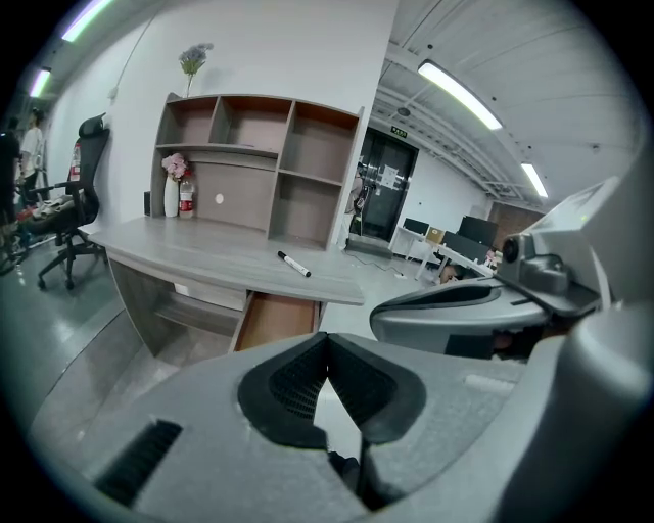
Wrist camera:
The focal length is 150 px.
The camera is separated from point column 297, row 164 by 61 cm.
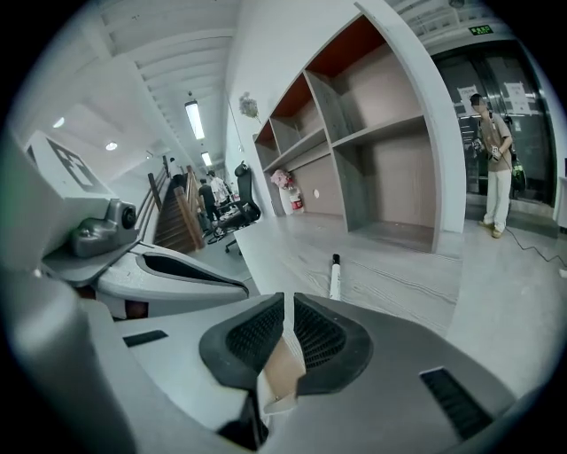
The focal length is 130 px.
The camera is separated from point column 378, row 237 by 33 cm.
